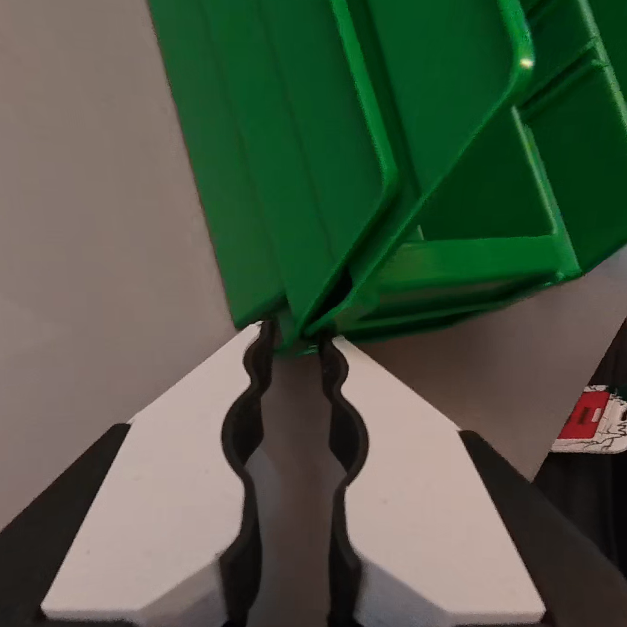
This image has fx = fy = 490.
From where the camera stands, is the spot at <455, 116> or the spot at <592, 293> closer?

The spot at <455, 116> is the nearer one.

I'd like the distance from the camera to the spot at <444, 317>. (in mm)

It's roughly 185 mm from the lens.

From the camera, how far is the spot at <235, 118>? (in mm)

Its depth is about 155 mm.

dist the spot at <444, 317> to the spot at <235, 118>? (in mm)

They're about 98 mm apart.

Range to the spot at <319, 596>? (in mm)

Maybe 161 mm.

